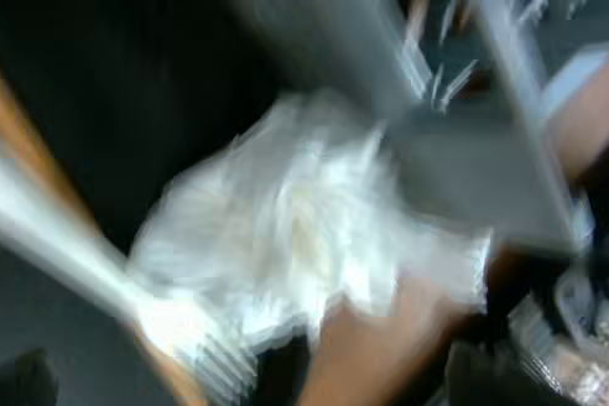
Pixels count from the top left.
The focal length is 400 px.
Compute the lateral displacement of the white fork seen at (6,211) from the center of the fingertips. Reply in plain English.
The lateral move that lines the hand up with the white fork seen at (6,211) is 9.3 centimeters left.
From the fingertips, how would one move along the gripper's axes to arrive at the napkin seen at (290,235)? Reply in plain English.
Seen from the gripper's frame, the fingertips reach the napkin seen at (290,235) by moving 1.4 centimeters right, 0.3 centimeters up and 6.2 centimeters forward.
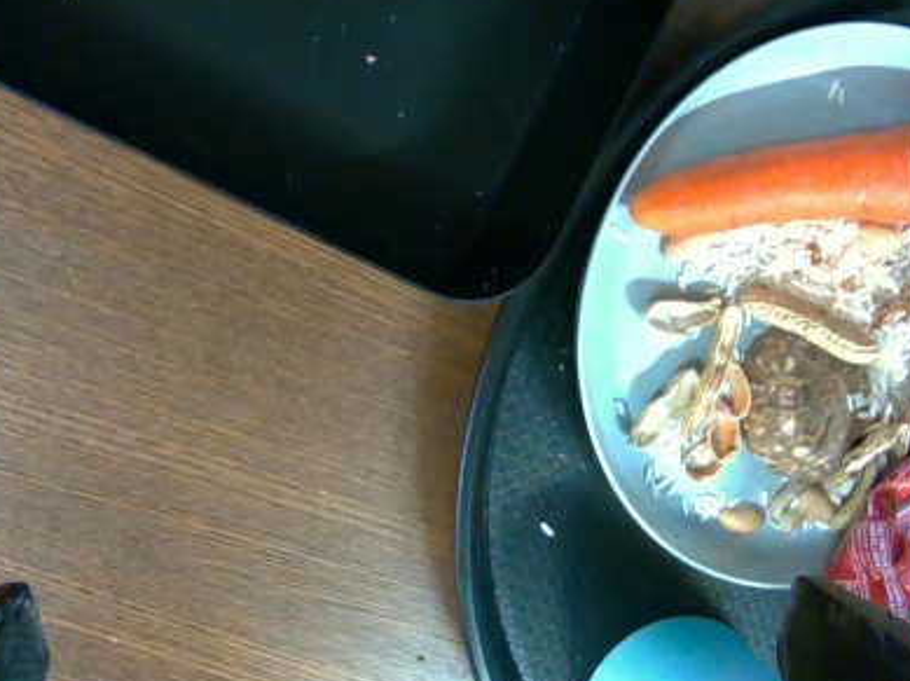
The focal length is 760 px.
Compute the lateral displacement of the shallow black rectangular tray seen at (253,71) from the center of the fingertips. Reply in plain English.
The lateral move that lines the hand up with the shallow black rectangular tray seen at (253,71) is 4.6 centimeters left.
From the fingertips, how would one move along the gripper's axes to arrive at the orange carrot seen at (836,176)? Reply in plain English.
Seen from the gripper's frame, the fingertips reach the orange carrot seen at (836,176) by moving 12.8 centimeters right, 1.9 centimeters up and 16.1 centimeters forward.
